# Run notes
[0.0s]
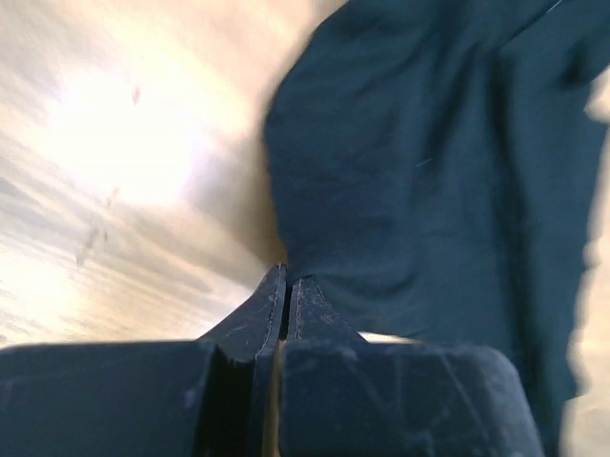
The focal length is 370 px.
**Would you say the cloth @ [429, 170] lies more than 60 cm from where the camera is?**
no

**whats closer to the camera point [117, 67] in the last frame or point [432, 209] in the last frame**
point [117, 67] in the last frame

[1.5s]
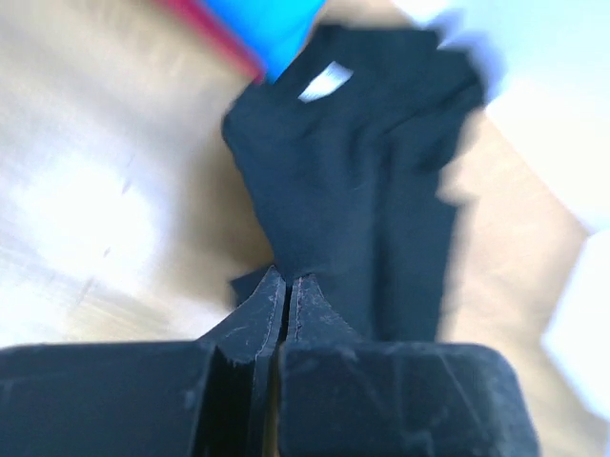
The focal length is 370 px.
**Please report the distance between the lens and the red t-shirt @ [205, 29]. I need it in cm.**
roughly 37.0 cm

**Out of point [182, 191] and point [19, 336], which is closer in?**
point [19, 336]

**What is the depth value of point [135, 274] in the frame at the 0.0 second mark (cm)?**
roughly 23.5 cm

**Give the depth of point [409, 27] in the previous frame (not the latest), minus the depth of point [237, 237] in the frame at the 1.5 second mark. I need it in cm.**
-10.1 cm

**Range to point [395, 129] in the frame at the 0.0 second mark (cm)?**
roughly 29.2 cm

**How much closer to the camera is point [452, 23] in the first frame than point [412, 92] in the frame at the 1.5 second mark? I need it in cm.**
20.3 cm

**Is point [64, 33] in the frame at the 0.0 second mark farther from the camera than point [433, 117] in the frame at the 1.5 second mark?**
no

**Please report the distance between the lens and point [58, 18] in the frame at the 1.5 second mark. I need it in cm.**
roughly 32.6 cm

